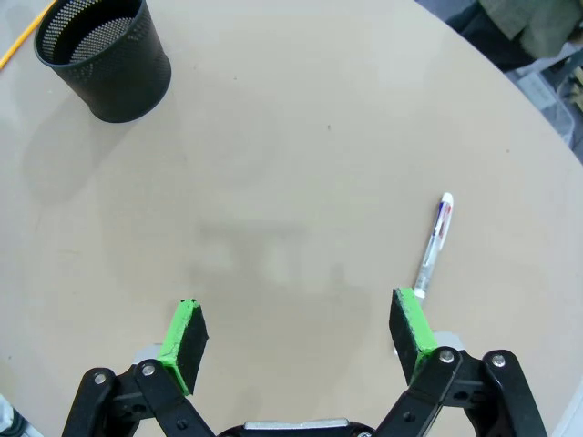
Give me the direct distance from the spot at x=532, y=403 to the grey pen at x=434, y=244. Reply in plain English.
That's roughly 202 millimeters.
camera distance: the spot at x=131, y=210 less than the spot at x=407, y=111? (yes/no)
Yes
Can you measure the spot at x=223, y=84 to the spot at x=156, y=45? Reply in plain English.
Approximately 69 millimeters.
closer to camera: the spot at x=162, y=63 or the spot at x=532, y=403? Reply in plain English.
The spot at x=532, y=403, by the look of it.
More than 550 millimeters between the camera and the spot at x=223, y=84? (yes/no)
No
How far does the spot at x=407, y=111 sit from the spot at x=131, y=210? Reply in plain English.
245 millimeters
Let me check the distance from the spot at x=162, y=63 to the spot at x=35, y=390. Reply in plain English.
About 302 millimeters apart.
